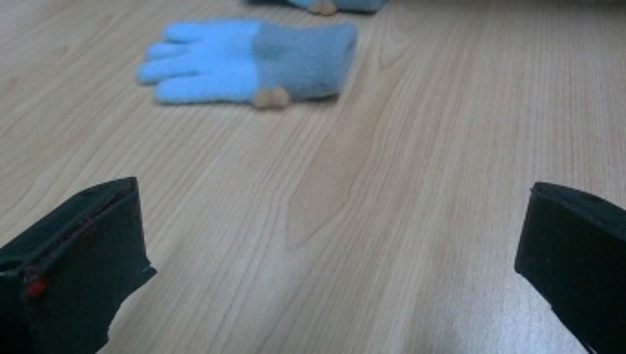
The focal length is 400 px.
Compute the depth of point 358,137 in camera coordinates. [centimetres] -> ~19.0 cm.
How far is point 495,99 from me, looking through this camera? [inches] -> ~8.0 in.
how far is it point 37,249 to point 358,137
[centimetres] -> ~14.8 cm.
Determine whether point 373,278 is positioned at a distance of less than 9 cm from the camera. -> No.
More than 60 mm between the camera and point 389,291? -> Yes.
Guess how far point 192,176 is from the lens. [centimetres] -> ~17.8 cm.
